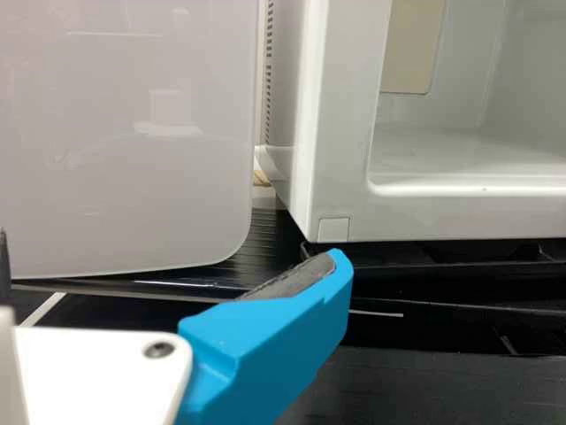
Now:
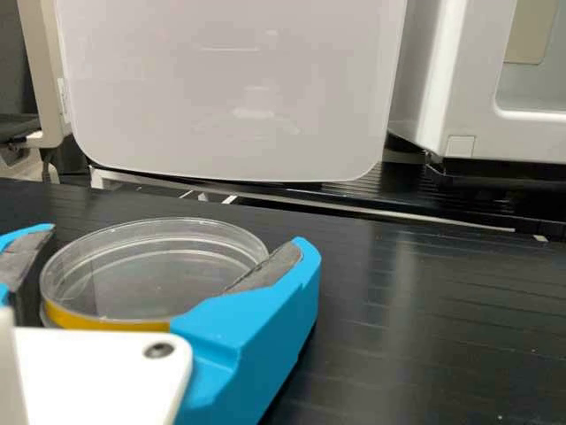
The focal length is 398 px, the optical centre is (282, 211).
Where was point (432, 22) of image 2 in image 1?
[289, 80]
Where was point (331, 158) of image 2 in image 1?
[187, 242]
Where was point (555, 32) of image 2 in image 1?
[437, 60]
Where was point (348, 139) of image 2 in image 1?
[204, 219]
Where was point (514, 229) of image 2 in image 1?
[401, 315]
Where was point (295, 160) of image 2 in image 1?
[141, 248]
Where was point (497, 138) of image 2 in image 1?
[373, 218]
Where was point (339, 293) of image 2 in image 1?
out of view
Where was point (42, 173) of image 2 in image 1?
out of view
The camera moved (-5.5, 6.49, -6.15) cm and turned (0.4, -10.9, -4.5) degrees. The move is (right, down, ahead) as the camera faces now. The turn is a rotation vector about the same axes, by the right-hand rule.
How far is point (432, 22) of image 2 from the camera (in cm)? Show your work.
In image 1: (289, 80)
Lens distortion: small
Corrected for the turn = (289, 80) rotated by (-0.4, 10.9, 4.5) degrees = (376, 84)
Shift in y = 84 - 22 = 62 px
Pixels from centre = 84 - 211 = -127 px
Depth = (focal length * move down - pixels from centre * move ahead) / shift = (398 * 6.49 - (-127) * (-6.15)) / 62 = (2583.02 - 781.05) / 62 = 1801.97 / 62 = 29.1 cm
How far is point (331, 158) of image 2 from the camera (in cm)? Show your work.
In image 1: (187, 242)
Lens distortion: small
Corrected for the turn = (187, 242) rotated by (-0.4, 10.9, 4.5) degrees = (262, 240)
Shift in y = 240 - 158 = 82 px
Pixels from centre = 240 - 211 = 29 px
Depth = (focal length * move down - pixels from centre * move ahead) / shift = (398 * 6.49 - 29 * (-6.15)) / 82 = (2583.02 - (-178.35)) / 82 = 2761.37 / 82 = 33.7 cm
